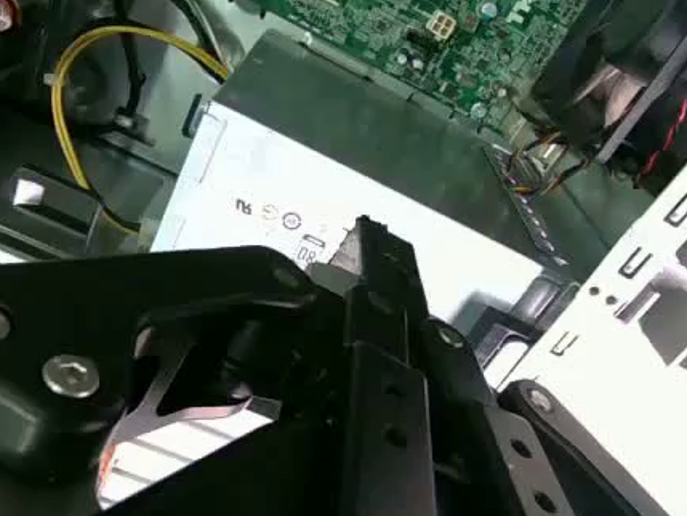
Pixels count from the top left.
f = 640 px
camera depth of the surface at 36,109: 35.2 centimeters
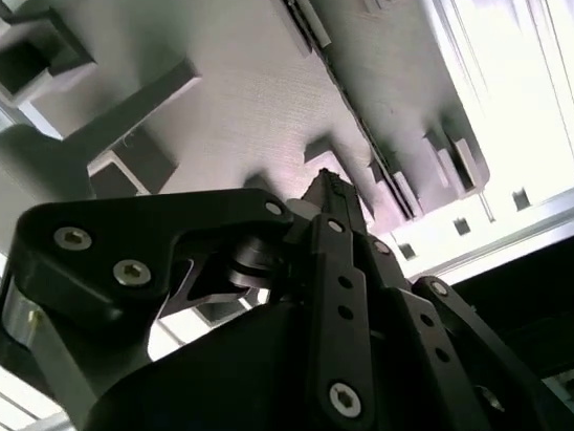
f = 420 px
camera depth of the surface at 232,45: 21.7 centimeters
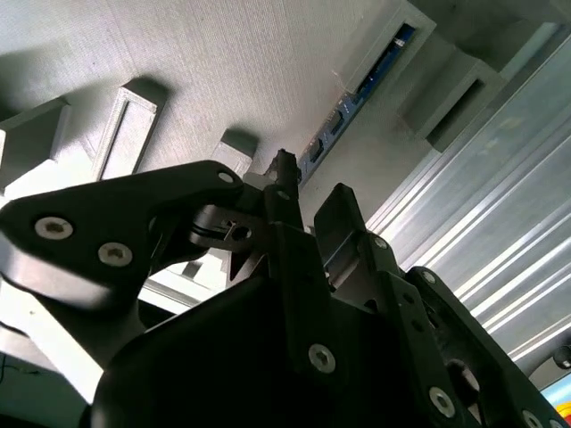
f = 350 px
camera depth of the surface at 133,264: 7.1 centimeters
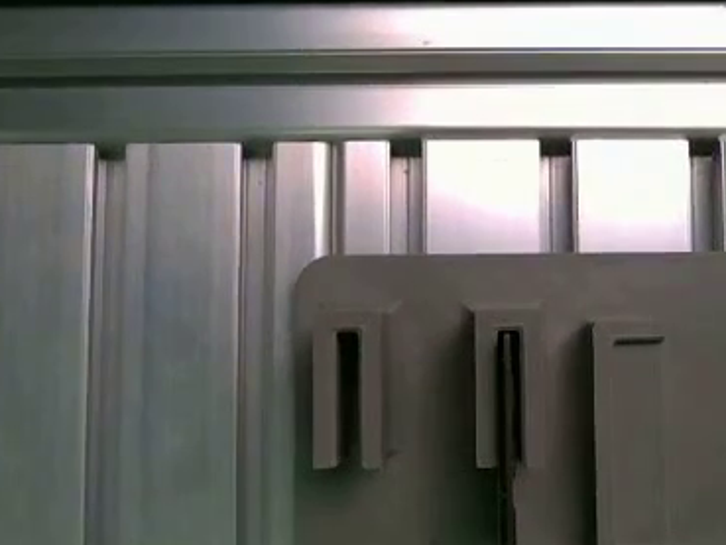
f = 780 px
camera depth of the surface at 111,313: 21.0 centimeters
